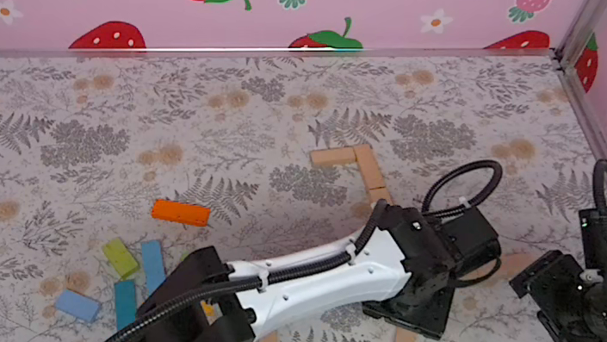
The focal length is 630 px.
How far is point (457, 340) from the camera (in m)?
0.880
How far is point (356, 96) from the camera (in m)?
1.173
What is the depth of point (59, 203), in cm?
102.8
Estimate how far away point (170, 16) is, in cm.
120.0
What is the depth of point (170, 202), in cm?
103.1
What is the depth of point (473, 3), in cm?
118.4
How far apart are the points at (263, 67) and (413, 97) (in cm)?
28.7
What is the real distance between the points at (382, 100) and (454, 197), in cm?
22.7
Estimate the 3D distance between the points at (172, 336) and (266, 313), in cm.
8.9
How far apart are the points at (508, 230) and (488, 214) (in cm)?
3.8
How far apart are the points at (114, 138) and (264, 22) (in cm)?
36.5
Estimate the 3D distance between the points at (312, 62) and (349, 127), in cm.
16.5
